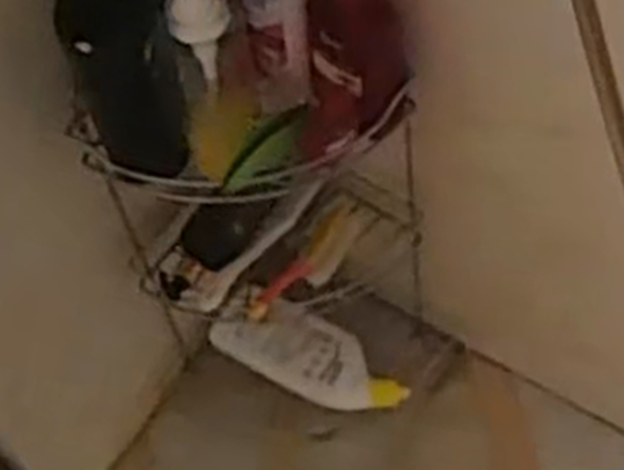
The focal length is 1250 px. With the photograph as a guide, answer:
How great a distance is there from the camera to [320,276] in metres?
1.235

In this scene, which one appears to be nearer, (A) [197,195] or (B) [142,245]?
(A) [197,195]

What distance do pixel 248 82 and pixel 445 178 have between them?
0.272 meters

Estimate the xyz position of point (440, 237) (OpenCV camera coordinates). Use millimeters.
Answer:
(130, 2, 1257)

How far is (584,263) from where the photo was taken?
3.776 feet

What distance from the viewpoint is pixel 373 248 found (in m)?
1.300

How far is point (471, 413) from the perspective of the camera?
1.410 metres

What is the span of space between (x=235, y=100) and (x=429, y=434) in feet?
1.830

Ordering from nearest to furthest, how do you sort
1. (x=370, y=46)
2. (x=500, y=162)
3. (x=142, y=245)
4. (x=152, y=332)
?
(x=370, y=46)
(x=500, y=162)
(x=142, y=245)
(x=152, y=332)

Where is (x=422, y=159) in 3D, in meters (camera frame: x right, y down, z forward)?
(0.106, -0.072, 1.183)

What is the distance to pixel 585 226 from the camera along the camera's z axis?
3.623ft

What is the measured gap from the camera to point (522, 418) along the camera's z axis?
1408 millimetres

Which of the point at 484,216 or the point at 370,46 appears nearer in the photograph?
the point at 370,46

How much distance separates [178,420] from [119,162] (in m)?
0.469

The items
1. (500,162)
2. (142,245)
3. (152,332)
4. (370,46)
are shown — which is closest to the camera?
(370,46)

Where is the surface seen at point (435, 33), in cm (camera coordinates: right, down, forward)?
(10.2, -16.6, 102.0)

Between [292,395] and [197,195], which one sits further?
[292,395]

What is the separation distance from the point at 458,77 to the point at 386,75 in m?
0.070

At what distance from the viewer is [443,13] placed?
0.988 meters

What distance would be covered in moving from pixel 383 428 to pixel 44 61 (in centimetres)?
56.2

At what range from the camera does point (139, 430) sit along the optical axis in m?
1.415

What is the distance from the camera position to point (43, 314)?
1320 millimetres
